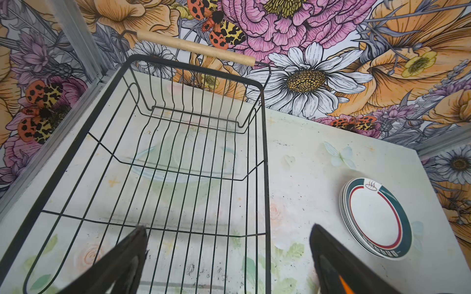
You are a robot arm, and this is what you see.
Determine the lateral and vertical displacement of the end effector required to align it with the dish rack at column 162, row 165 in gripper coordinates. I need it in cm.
left 16.2 cm, then down 14.8 cm

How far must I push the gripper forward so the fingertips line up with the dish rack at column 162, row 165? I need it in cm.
approx. 28.5 cm

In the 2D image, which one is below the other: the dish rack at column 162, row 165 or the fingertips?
the fingertips

